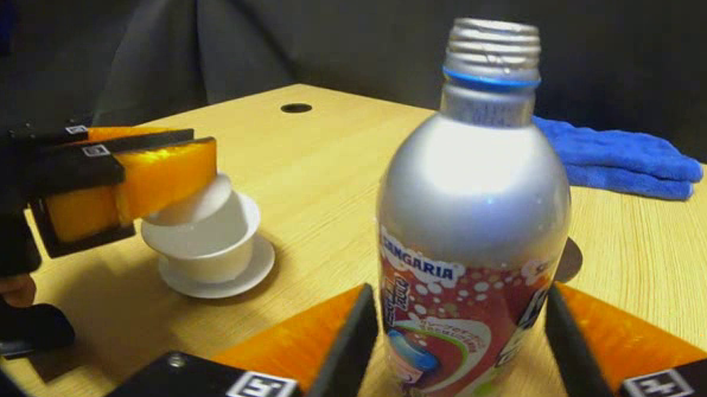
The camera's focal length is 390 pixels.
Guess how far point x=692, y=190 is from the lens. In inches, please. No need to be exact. 12
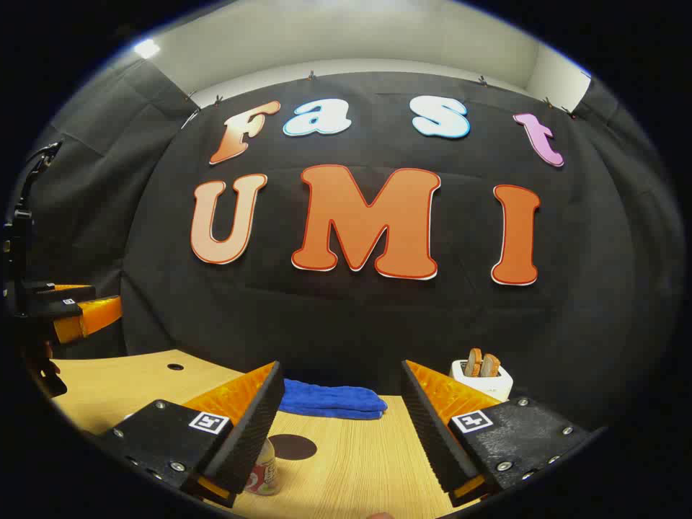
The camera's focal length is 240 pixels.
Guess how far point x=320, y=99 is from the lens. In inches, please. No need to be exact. 27
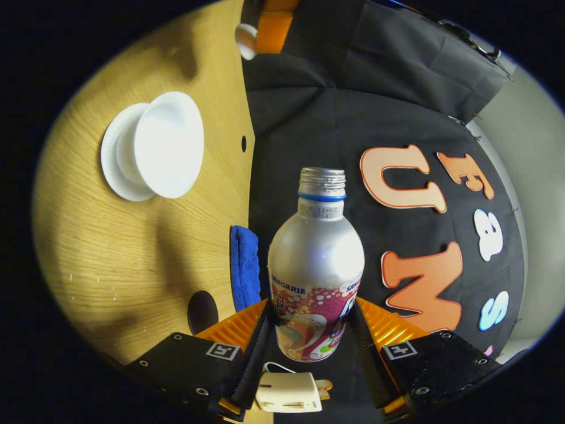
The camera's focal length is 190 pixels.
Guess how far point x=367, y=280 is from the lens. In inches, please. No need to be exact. 17
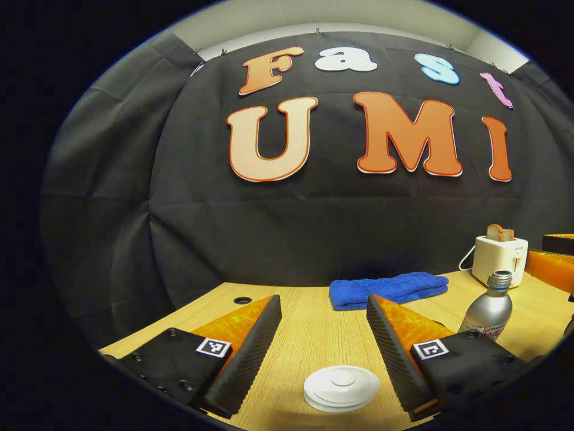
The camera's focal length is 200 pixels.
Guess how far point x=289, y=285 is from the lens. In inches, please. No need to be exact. 25
